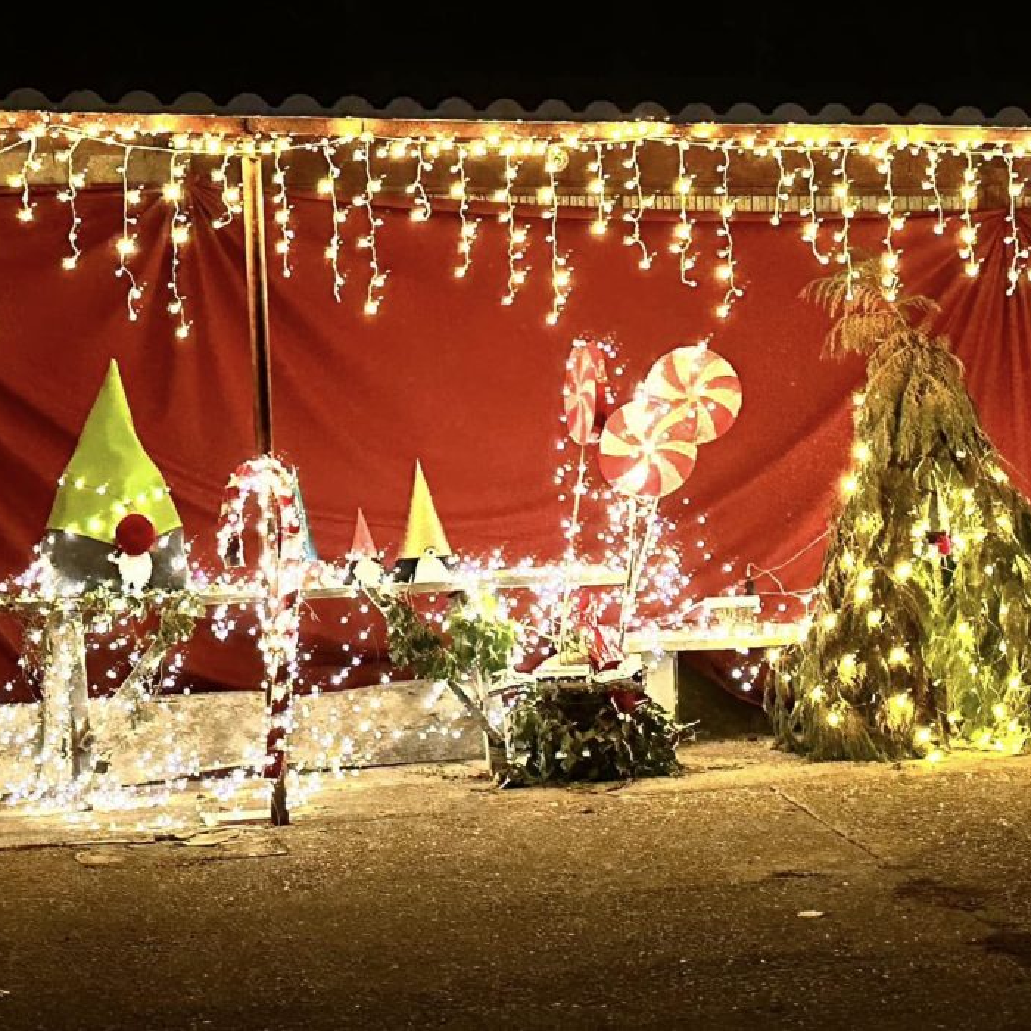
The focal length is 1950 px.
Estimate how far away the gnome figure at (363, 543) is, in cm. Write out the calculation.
Edges: (363, 510), (366, 587)
True size ≈ 35.4 cm
Size in pixels = sqrt((366 - 363)^2 + (587 - 510)^2) = 77 px
Depth = focal length * true size / size in pixels = 1950 * 35.4 / 77 = 896.5 cm
